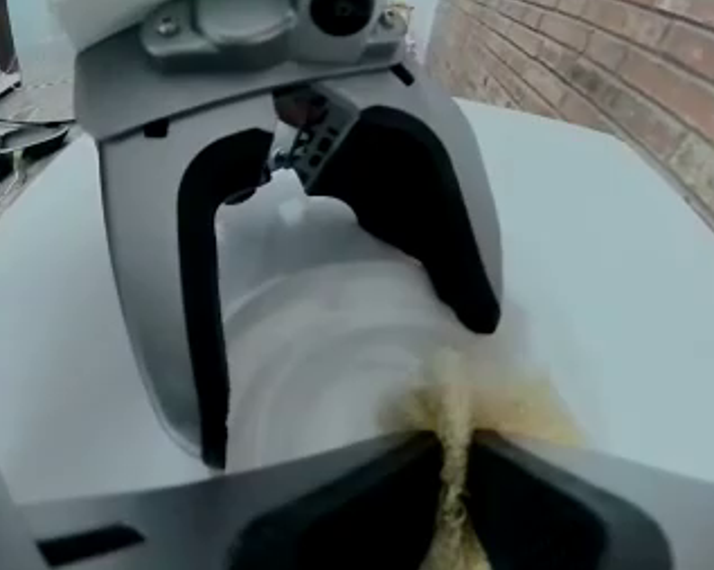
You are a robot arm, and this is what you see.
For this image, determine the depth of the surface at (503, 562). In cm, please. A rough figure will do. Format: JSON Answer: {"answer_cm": 6}
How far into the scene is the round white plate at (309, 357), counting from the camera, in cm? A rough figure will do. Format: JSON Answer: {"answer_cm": 14}
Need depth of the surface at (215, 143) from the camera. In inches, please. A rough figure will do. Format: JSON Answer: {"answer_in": 4}
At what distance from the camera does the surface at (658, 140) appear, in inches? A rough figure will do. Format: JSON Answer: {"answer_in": 12}
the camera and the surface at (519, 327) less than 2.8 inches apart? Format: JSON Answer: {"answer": false}
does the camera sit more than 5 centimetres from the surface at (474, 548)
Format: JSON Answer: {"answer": true}
